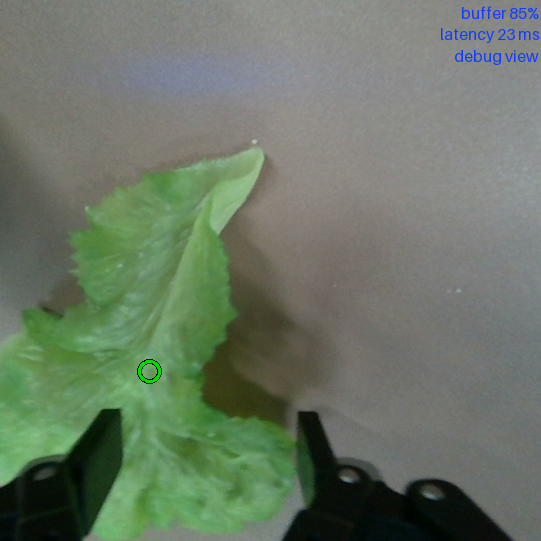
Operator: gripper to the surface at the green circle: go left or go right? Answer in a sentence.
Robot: To reach the surface at the green circle, the hand has to go left.
